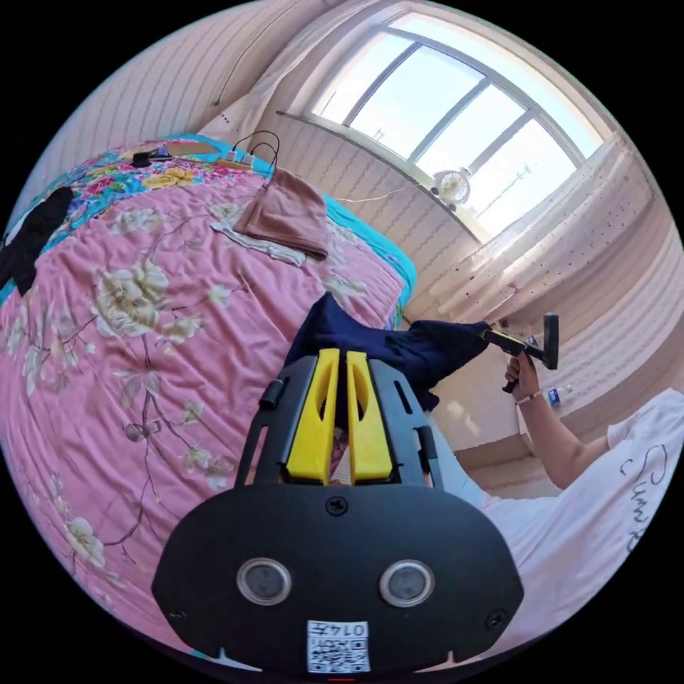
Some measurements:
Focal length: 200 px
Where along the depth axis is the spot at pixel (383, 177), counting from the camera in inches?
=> 40.3 inches
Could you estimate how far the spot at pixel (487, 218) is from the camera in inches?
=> 38.4 inches
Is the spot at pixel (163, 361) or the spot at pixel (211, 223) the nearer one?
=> the spot at pixel (163, 361)
